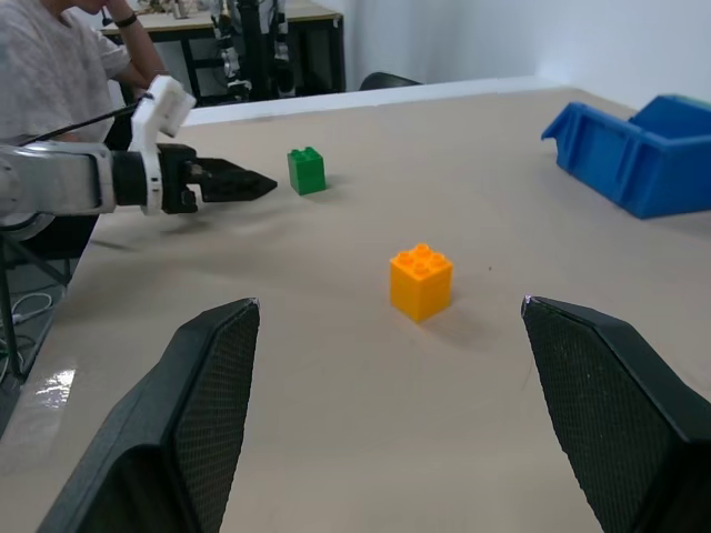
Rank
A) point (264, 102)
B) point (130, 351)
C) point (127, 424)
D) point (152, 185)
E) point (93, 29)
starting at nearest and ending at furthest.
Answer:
point (127, 424) → point (130, 351) → point (152, 185) → point (264, 102) → point (93, 29)

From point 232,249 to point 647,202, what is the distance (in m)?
0.376

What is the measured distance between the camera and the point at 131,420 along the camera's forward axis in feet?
0.198

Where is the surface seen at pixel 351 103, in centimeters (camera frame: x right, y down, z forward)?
(-0.1, -28.7, 77.2)

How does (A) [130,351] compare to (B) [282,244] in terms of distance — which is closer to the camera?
(A) [130,351]

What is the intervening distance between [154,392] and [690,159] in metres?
0.462

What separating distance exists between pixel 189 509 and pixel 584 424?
0.218ft

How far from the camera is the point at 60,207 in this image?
1.154 ft

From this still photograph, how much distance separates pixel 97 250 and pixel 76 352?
14.1 centimetres

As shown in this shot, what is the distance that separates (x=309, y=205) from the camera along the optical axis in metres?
0.452

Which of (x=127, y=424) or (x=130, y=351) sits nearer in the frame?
(x=127, y=424)

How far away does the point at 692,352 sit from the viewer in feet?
0.875

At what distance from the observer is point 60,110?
897 millimetres

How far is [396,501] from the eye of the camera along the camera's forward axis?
20.1cm

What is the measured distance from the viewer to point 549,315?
9.2 cm

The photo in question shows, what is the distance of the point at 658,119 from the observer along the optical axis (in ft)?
1.608

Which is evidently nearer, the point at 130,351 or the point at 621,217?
the point at 130,351

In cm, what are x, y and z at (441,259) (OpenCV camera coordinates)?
(5.9, -0.5, 29.0)

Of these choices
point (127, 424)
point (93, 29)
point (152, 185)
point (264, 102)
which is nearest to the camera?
point (127, 424)

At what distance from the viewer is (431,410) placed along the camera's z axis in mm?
242

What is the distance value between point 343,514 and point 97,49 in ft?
3.924

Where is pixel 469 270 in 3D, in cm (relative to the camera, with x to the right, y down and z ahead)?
(9.2, 0.2, 34.7)

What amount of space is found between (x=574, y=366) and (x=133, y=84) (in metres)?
1.390
